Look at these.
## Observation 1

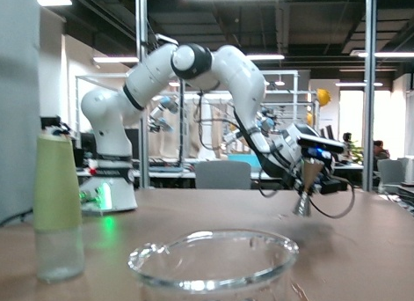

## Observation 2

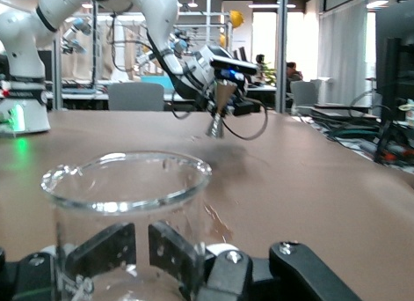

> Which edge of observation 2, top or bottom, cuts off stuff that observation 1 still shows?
Top.
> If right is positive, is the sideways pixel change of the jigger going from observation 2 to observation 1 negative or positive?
Positive.
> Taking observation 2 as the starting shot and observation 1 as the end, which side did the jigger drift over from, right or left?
Left.
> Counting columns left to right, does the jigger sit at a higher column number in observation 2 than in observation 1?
No.
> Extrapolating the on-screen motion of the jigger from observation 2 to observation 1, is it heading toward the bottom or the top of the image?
The bottom.
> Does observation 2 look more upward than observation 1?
No.
